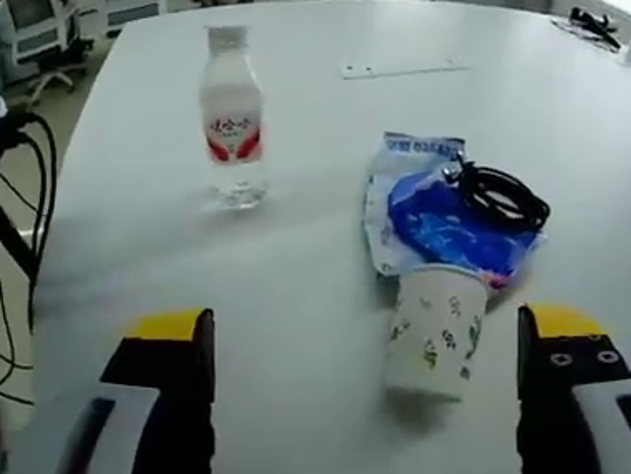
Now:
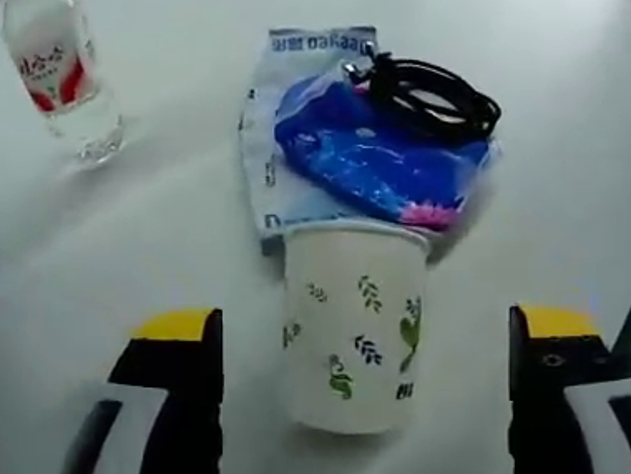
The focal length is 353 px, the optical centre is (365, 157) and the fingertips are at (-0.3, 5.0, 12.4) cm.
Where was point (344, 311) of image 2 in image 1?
[438, 314]
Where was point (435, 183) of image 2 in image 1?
[497, 258]
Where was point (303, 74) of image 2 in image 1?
[410, 170]
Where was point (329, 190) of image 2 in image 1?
[425, 254]
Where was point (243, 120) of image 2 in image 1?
[366, 198]
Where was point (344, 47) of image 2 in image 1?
[440, 153]
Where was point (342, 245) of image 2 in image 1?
[442, 277]
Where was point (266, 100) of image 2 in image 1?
[382, 186]
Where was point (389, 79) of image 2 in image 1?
[472, 181]
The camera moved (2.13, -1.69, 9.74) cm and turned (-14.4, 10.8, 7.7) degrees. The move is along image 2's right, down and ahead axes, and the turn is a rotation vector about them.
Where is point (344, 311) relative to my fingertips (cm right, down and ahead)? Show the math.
In image 1: (438, 314)
Lens distortion: too large to triangulate
Depth by eye ≈ 11.8 cm
Right of the camera ≈ -0.8 cm
Down from the camera ≈ 5.5 cm
Offset = (right, down, depth) - fingertips = (-0.8, 5.5, 11.8) - (-0.3, 5.0, 12.4) = (-0.5, 0.5, -0.6) cm
Is that point where the fingertips would close? yes
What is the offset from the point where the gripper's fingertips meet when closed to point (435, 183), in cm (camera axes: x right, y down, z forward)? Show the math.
In image 1: (497, 258)
Lens distortion: too large to triangulate
Depth by eye ≈ 21.6 cm
Right of the camera = (x - centre x) × depth / focal length = (435 - 365) × 21.6 / 353 = 4.3 cm
Down from the camera = (y - centre y) × depth / focal length = (183 - 157) × 21.6 / 353 = 1.6 cm
Offset = (right, down, depth) - fingertips = (4.3, 1.6, 21.6) - (-0.3, 5.0, 12.4) = (4.6, -3.4, 9.2) cm
Is that point where the fingertips would close? no
